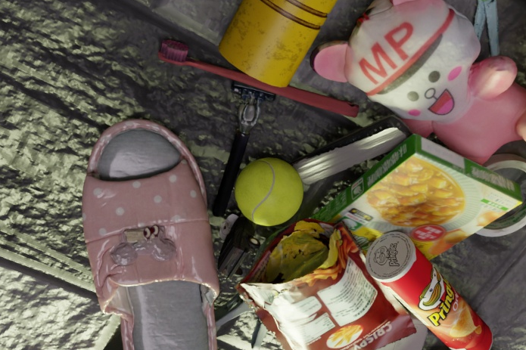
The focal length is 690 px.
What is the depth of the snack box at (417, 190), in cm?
67.7
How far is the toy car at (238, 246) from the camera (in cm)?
66.7
